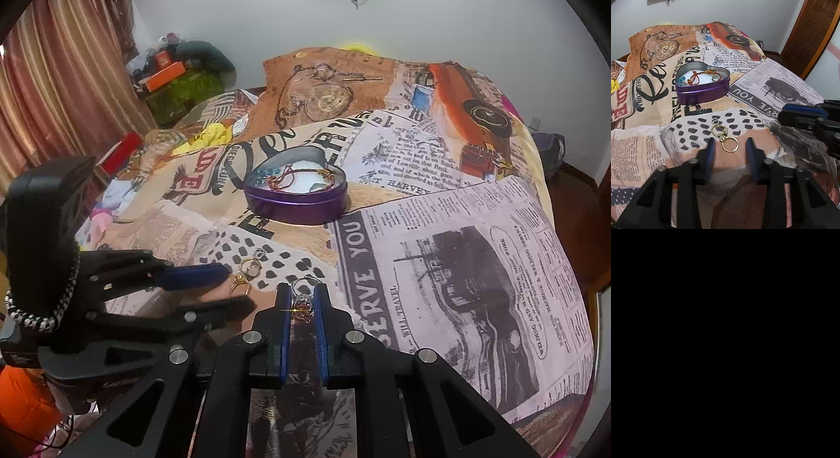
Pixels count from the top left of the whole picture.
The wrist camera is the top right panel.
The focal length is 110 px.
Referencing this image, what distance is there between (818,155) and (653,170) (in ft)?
0.715

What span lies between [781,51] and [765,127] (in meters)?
2.311

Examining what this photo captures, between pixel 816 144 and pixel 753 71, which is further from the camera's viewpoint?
pixel 753 71

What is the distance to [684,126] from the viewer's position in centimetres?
13.9

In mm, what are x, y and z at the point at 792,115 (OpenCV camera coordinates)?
(70, 1, 98)

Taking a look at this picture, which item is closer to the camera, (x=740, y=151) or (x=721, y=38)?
(x=740, y=151)

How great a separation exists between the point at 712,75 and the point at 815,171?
23.1 cm

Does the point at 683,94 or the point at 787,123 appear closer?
the point at 787,123

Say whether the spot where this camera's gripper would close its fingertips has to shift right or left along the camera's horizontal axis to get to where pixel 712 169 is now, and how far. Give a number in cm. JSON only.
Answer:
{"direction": "left", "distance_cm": 2.1}

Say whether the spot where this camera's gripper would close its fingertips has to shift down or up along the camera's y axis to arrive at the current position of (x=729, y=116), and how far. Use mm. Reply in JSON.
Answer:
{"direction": "up", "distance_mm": 31}

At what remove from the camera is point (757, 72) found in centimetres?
26.1

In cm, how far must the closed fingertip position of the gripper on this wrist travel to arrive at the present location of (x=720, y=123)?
3.3

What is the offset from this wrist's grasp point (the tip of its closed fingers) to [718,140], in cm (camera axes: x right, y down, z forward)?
(-1.5, -0.1, 0.1)

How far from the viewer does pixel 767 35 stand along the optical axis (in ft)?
4.638

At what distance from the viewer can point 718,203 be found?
8.0cm

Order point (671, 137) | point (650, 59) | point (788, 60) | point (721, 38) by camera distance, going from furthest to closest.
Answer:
point (788, 60) → point (721, 38) → point (650, 59) → point (671, 137)

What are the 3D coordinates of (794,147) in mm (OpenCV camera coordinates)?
(91, 45, 118)

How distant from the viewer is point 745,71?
25.5 cm

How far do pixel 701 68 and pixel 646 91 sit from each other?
0.452 feet

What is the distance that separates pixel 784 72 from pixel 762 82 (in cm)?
12.4

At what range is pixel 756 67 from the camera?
0.924 feet

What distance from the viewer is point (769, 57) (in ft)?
5.583

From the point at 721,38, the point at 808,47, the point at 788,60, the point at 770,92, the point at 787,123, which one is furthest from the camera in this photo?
the point at 788,60

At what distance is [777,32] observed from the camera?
1.383m

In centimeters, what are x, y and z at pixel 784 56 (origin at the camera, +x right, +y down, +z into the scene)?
(116.5, -116.8, 169.0)

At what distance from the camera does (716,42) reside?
390 millimetres

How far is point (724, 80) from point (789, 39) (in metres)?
2.209
